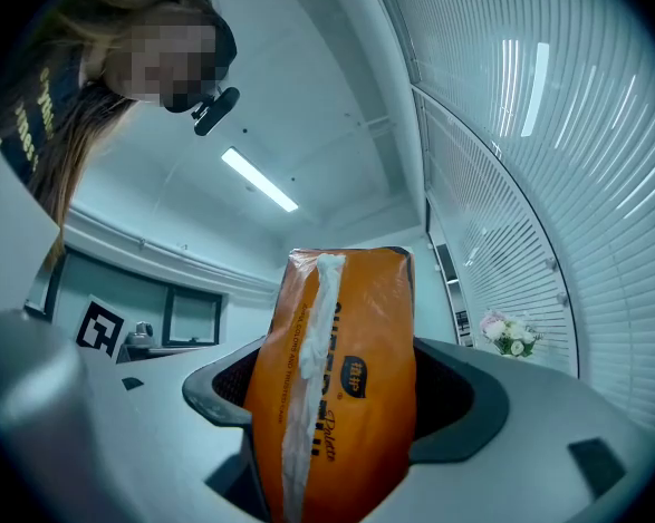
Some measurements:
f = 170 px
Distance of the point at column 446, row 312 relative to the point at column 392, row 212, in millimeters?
1919 millimeters
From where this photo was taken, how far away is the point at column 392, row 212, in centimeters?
287.7 centimeters
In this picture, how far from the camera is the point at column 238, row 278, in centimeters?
270.2 centimeters
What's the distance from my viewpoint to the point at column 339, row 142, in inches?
82.4 inches
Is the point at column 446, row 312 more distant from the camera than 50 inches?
Yes
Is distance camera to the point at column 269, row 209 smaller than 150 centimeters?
No
